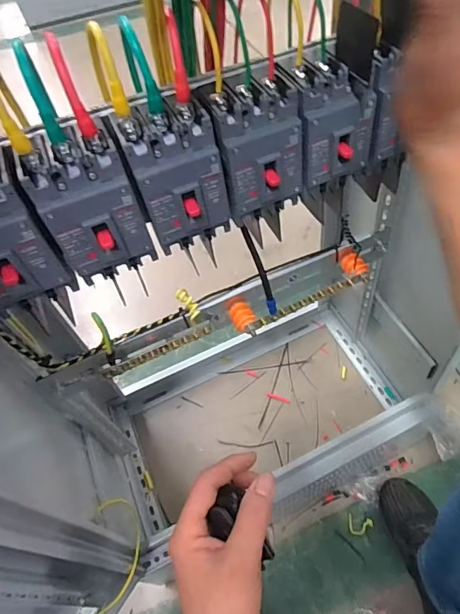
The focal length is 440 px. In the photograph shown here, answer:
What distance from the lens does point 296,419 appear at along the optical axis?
963mm

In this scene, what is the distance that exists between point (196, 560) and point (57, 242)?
0.275 m

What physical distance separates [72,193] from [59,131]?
5.0 cm

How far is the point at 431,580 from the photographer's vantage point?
653mm

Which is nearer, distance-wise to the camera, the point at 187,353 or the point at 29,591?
the point at 29,591

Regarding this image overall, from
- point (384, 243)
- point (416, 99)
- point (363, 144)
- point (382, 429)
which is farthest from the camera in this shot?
point (382, 429)

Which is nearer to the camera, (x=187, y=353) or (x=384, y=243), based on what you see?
(x=384, y=243)

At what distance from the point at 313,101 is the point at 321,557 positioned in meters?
0.780

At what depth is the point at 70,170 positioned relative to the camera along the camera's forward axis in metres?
0.365

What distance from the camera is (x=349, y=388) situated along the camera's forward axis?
3.228ft

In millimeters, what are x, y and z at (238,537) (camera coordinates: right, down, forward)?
(8, 168, 325)

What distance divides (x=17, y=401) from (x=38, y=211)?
12.41 inches

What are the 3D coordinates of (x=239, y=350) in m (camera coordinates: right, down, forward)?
(0.029, 0.106, 1.089)

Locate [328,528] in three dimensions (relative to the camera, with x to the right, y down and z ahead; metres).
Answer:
(0.192, 0.423, 0.833)

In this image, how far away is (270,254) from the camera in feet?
4.087

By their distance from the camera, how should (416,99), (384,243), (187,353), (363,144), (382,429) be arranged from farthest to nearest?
(187,353) > (382,429) > (384,243) > (363,144) > (416,99)

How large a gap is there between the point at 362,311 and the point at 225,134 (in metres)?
0.579

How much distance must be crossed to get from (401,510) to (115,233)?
735 millimetres

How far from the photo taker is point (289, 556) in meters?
0.809

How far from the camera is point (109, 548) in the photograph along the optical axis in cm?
57.7

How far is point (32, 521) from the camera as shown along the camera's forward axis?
430mm

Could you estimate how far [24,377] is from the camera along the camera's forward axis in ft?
1.929

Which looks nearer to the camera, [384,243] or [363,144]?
[363,144]
